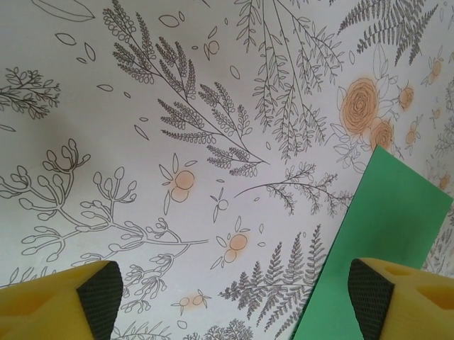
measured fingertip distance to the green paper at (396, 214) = 232 mm
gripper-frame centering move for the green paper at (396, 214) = right by 158 mm, then down by 81 mm
